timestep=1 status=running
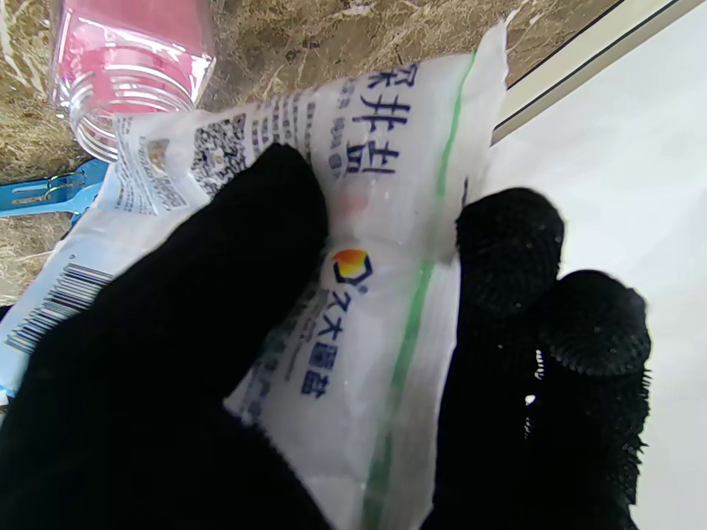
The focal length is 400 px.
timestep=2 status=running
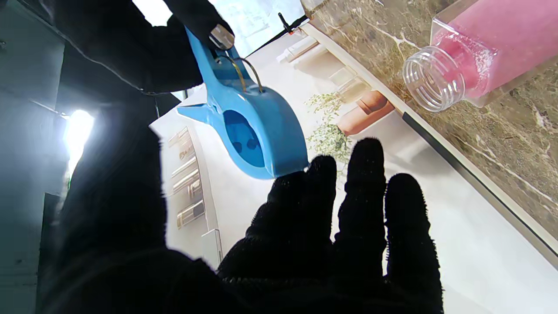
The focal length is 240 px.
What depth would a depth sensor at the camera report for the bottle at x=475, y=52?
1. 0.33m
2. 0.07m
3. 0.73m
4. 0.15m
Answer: 4
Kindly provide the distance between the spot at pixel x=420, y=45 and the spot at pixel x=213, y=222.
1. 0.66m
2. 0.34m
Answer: 1
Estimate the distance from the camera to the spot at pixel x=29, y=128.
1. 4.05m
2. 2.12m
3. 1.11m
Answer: 2
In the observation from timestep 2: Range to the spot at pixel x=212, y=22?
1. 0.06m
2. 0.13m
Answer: 2
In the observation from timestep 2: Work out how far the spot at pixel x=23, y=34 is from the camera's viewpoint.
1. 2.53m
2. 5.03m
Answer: 1
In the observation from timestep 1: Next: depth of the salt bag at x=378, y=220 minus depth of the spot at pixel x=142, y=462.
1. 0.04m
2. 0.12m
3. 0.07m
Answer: 1
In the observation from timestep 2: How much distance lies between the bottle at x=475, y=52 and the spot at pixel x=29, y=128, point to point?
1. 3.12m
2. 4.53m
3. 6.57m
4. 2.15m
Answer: 1
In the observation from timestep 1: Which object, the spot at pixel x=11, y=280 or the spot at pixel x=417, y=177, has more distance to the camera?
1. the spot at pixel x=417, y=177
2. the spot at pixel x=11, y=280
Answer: 2
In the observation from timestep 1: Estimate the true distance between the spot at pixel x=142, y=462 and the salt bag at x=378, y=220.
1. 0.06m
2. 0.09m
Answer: 1
